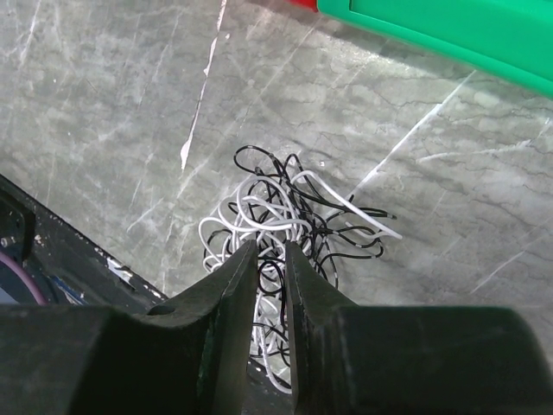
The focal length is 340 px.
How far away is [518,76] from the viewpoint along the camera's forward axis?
119 millimetres

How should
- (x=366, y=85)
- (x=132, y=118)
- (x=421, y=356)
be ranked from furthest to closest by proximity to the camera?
(x=132, y=118), (x=366, y=85), (x=421, y=356)

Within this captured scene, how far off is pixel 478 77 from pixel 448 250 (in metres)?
0.082

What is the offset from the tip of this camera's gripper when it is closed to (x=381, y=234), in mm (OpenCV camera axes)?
(58, -3, 34)

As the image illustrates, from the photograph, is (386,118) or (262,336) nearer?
(386,118)

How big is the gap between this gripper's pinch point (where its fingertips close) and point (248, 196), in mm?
62

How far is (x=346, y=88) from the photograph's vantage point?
0.178 metres

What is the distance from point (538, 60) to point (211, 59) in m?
0.168

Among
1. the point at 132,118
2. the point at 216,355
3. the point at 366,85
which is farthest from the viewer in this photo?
the point at 132,118

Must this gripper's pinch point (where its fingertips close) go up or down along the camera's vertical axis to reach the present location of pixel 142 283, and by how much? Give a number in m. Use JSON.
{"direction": "down", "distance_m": 0.045}

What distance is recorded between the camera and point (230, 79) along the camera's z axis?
207 mm

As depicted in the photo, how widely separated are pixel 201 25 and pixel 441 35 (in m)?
0.146

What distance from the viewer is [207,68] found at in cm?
21.2

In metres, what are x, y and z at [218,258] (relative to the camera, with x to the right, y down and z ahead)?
(-0.045, 0.036, 0.235)

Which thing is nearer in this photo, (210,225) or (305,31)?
(305,31)

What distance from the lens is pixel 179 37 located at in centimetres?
21.8

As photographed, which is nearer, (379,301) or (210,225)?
(379,301)

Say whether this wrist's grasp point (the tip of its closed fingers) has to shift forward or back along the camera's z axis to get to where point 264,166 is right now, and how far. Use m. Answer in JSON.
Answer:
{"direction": "forward", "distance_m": 0.058}

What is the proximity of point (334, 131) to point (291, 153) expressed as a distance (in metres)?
0.028

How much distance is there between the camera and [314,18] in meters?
0.178

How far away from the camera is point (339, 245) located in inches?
7.68

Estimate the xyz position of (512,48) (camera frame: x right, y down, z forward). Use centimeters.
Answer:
(7.8, -5.3, 11.4)

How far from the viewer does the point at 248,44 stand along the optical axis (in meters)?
0.197

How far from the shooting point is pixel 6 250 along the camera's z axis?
34.7 cm

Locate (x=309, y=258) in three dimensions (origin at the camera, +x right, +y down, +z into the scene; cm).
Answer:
(1.6, 3.1, 20.1)

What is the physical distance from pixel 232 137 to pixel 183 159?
0.044m

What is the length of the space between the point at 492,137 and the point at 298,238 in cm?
10.8
